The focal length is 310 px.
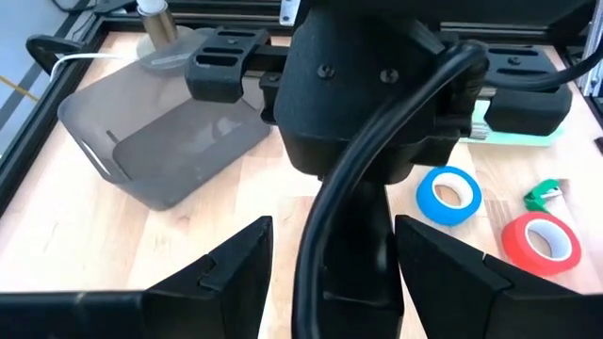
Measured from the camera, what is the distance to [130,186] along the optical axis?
275 millimetres

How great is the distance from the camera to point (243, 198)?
34.4 centimetres

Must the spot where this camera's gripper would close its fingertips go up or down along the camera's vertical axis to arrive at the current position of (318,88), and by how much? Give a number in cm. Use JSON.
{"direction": "up", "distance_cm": 4.5}

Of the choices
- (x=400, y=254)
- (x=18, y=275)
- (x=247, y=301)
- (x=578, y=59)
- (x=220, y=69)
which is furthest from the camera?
(x=578, y=59)

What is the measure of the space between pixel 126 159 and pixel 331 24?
34.8cm

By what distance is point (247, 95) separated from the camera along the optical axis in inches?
16.04

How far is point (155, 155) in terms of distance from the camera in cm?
37.0

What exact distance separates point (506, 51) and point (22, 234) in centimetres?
45.0

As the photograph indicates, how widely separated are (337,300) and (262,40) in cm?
13.9

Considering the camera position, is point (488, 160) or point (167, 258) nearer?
point (167, 258)

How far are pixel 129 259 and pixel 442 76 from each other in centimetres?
33.1

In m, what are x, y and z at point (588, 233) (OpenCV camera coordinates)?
(0.308, 0.065, 0.327)

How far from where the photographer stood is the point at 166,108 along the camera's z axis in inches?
15.81

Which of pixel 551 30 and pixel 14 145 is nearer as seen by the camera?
pixel 14 145

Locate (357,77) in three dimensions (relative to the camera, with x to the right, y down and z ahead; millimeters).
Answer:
(17, -29, 94)

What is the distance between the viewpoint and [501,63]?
13.8 centimetres

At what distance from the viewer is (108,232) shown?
1.058 ft

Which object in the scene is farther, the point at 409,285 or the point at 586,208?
the point at 586,208

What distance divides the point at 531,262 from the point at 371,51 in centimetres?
30.6

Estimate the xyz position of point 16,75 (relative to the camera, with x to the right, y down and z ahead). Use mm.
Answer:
(-1537, -519, 1620)

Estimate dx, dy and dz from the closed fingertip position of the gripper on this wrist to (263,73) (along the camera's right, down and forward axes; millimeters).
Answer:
(-32, -72, 54)

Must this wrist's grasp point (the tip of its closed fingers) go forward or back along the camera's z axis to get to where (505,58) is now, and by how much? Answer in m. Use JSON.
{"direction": "forward", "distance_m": 0.032}

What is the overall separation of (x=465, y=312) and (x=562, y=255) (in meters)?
0.32

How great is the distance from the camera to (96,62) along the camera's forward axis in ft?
1.47

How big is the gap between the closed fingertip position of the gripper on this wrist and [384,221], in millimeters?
19

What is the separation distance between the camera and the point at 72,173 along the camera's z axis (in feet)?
1.18

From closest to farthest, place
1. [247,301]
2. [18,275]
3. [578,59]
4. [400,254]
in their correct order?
[247,301]
[400,254]
[18,275]
[578,59]
